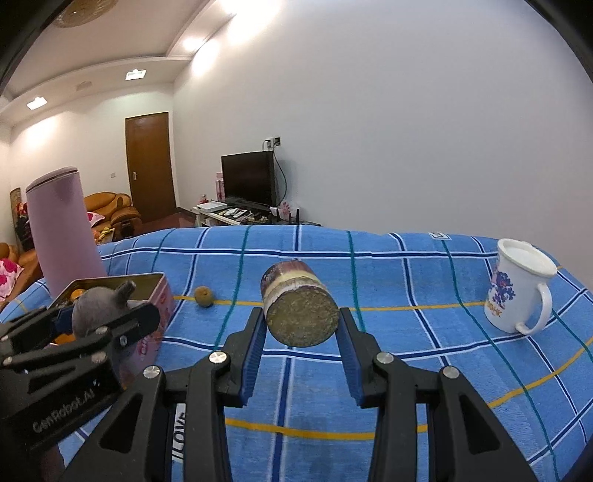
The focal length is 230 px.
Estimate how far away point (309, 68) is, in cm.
123.8
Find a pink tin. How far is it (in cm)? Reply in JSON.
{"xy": [157, 296], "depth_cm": 22.8}
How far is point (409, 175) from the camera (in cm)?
109.3
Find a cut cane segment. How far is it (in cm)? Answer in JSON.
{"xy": [297, 302], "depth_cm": 10.4}
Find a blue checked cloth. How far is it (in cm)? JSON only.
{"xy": [404, 335], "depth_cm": 22.2}
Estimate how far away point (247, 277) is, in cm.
31.3
